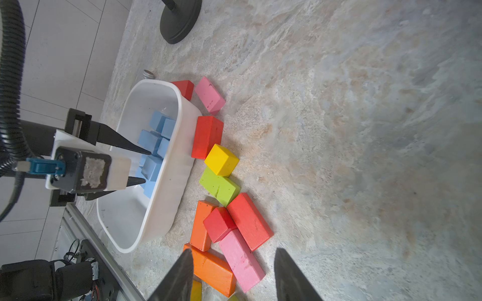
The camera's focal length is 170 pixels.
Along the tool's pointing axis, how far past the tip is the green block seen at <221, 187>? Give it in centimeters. 13.1 centimeters
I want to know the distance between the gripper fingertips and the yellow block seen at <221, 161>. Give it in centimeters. 13.8 centimeters
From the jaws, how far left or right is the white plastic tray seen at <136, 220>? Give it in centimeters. left 18.4 centimeters
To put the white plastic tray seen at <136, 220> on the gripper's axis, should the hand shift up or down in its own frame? down
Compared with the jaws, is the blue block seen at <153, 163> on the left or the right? left
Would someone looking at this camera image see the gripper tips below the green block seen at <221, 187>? yes
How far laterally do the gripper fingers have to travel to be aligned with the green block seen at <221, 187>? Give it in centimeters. left 1.8 centimeters
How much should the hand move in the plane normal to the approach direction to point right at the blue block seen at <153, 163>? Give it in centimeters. left 14.6 centimeters and down 5.3 centimeters
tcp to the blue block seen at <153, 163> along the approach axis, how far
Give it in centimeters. 20.3 centimeters
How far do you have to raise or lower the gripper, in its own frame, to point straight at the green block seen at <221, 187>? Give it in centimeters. down 4.9 centimeters
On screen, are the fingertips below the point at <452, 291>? no
